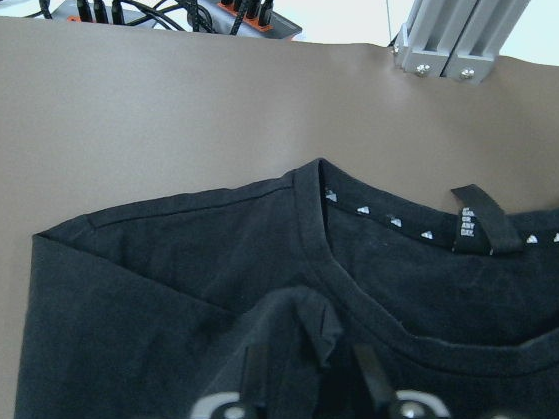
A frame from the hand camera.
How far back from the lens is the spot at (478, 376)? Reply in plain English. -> From where the picture was taken, the spot at (478, 376) is about 230 mm away.
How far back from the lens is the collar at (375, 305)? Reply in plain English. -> From where the picture was taken, the collar at (375, 305) is about 243 mm away.
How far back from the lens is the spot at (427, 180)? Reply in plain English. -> From where the picture was taken, the spot at (427, 180) is about 292 mm away.
